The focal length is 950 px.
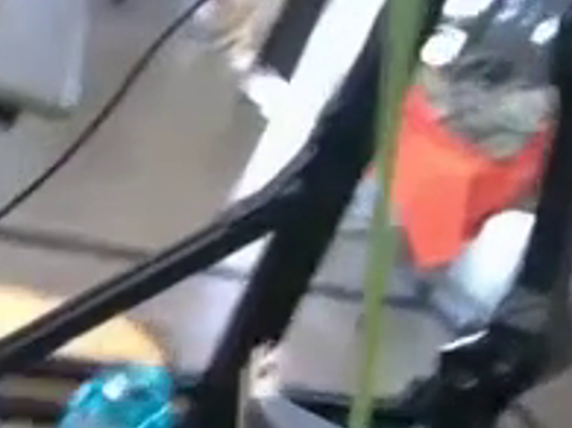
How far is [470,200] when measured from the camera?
9.027 feet

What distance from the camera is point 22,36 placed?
1.207m

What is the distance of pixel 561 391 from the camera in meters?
3.055

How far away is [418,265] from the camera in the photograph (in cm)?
286.7

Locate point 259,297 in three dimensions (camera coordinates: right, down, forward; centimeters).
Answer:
(-2.1, 6.1, 70.6)

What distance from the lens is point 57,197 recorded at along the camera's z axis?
287.1cm

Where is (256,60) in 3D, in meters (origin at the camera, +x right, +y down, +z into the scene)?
(-0.151, -0.680, 4.400)

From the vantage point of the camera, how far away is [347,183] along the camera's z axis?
26.51 inches

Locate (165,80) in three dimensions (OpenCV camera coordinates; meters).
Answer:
(-0.521, -0.570, 4.130)

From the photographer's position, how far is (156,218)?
302.7 centimetres

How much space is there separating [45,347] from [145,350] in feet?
0.528

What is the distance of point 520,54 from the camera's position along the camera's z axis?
320.4 centimetres

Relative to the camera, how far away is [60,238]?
8.764ft

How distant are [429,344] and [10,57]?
81.51 inches
